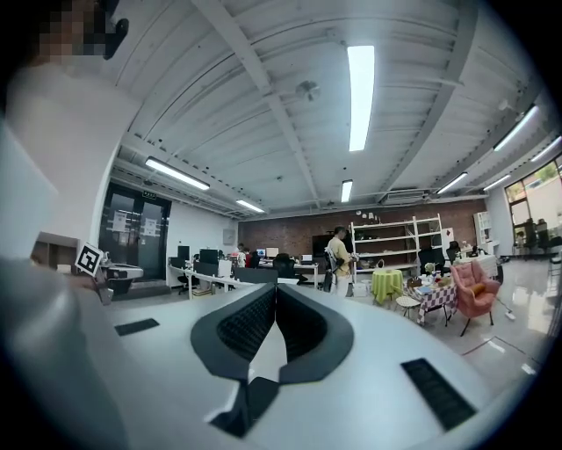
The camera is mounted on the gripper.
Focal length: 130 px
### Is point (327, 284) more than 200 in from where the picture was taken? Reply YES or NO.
NO

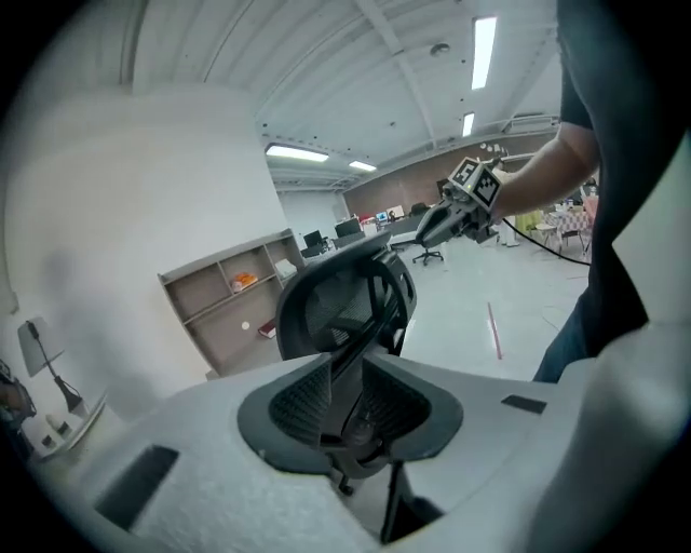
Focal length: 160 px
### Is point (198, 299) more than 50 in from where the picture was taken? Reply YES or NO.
NO

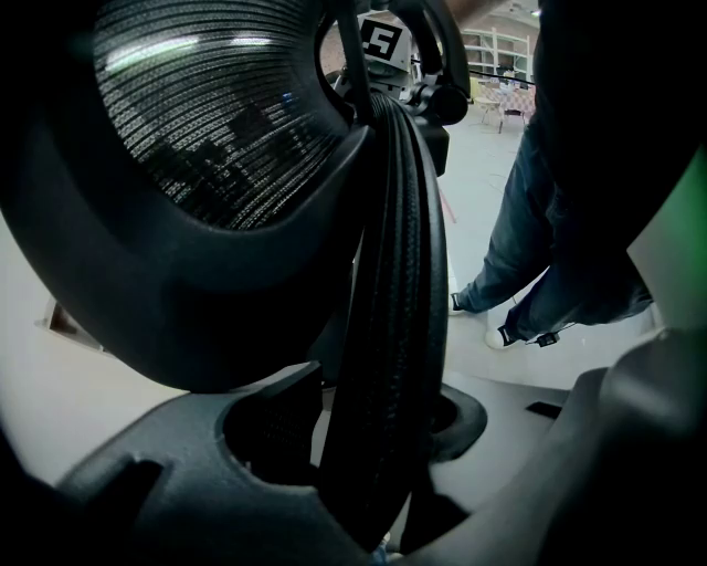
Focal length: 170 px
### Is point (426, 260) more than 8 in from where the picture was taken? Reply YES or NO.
NO

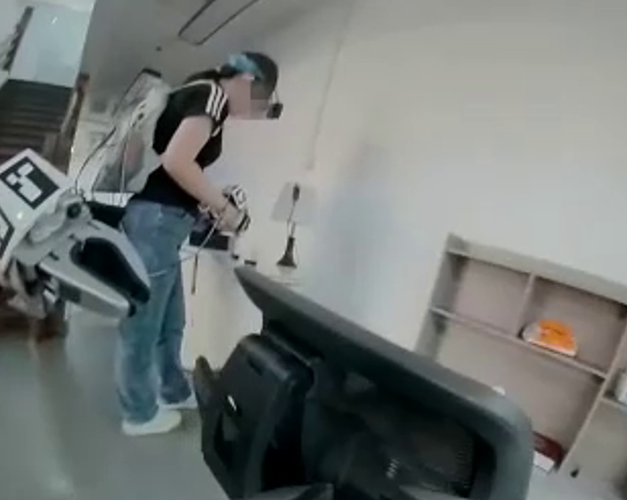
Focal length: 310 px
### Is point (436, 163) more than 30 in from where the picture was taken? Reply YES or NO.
YES

